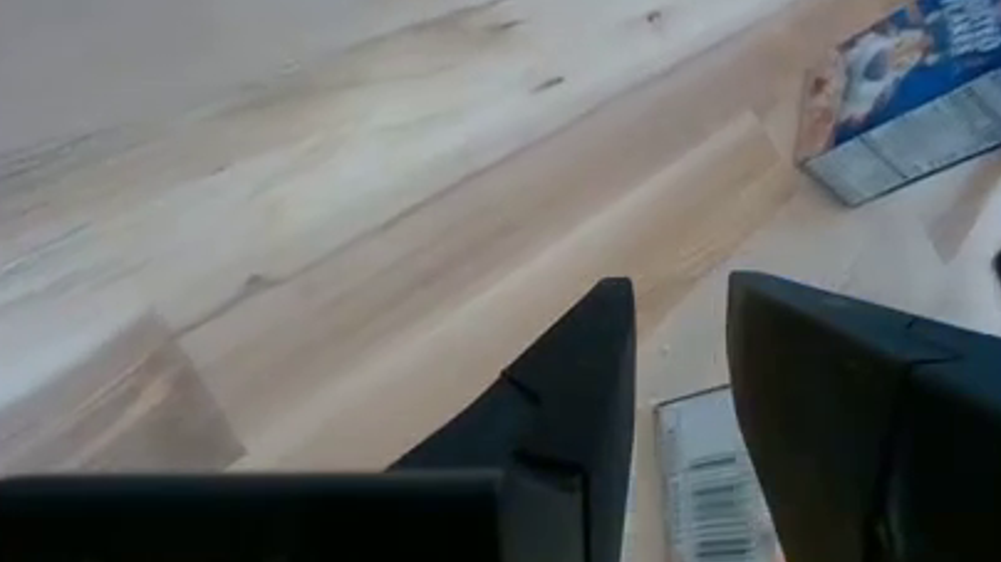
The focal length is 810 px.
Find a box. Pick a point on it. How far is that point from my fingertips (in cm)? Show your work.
Where the fingertips would meet: at (678, 314), depth ≈ 11.0 cm
Box: at (962, 75), depth ≈ 33.0 cm
Forward = object depth - fingertip depth = 33.0 - 11.0 = 22.0 cm
Right of the fingertips ≈ 13.8 cm
Down from the fingertips ≈ -6.0 cm
Total distance = √(forward² + right² + down²) = √(22.0² + 13.8² + (-6.0)²) = 26.7 cm
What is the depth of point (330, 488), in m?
0.04
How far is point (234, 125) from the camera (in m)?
0.22
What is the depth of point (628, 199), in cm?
30.5
